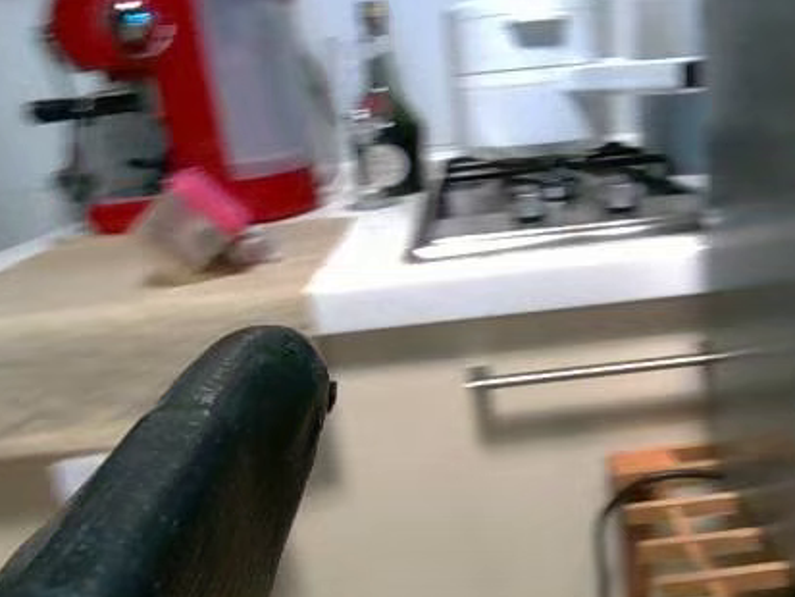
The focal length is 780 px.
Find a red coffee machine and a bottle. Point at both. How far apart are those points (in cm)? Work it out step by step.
Red coffee machine: at (193, 49), depth ≈ 83.9 cm
Bottle: at (389, 129), depth ≈ 95.7 cm
Offset in the image plane ≈ 20.4 cm
Depth offset = 95.7 − 83.9 = 11.8 cm
Distance = √(offset in the image plane² + depth offset²) = √(20.4² + 11.8²) = 23.6 cm
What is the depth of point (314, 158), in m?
0.973
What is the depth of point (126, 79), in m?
0.867
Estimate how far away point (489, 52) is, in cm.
85.1
